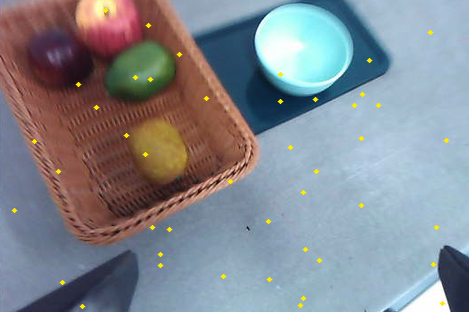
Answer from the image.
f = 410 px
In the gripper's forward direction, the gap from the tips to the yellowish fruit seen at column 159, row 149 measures 11.3 in.
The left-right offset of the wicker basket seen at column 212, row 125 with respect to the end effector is 3.5 in to the left.
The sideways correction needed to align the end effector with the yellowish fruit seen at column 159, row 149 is 5.3 in to the left.
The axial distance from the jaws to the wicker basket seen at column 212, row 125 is 13.5 in.
